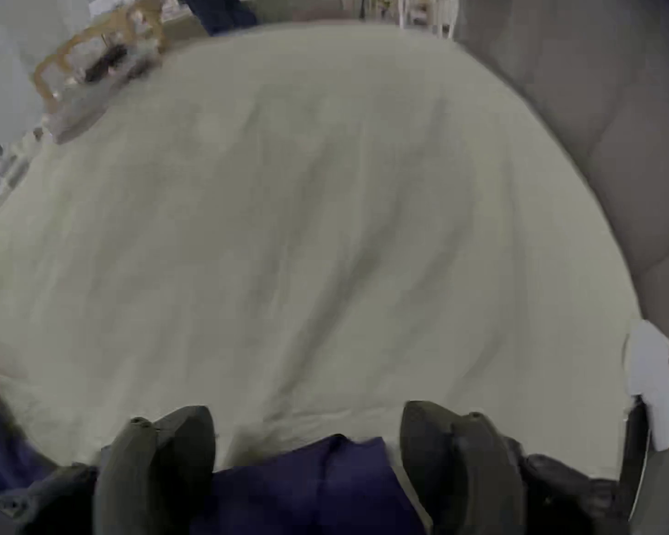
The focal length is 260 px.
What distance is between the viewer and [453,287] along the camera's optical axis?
0.174m

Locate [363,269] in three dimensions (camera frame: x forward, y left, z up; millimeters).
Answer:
(175, -20, -1)

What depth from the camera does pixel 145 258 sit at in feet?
0.548

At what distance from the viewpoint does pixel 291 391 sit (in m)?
0.135

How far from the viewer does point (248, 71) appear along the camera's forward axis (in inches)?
13.06

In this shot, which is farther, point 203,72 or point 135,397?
point 203,72

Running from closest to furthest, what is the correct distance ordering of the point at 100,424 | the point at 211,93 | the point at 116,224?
the point at 100,424 → the point at 116,224 → the point at 211,93

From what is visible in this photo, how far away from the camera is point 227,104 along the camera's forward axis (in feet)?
0.901

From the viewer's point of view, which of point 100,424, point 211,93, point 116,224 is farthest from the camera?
point 211,93

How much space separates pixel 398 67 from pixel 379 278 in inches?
16.45

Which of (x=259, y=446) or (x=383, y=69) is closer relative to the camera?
(x=259, y=446)

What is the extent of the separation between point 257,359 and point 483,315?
0.507 feet

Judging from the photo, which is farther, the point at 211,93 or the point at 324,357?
the point at 211,93

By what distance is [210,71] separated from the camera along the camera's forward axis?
1.137ft

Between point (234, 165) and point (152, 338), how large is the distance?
16.3cm

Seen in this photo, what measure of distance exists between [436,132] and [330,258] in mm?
213

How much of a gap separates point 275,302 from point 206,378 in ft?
0.210

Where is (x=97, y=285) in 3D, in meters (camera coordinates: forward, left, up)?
(0.153, 0.191, -0.010)

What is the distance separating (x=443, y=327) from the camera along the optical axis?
16.0 centimetres

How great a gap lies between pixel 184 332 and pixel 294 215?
0.114 metres

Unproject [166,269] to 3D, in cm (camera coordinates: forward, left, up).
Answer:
(16.4, 12.1, 0.1)

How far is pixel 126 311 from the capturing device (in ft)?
0.479

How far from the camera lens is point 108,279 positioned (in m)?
0.156
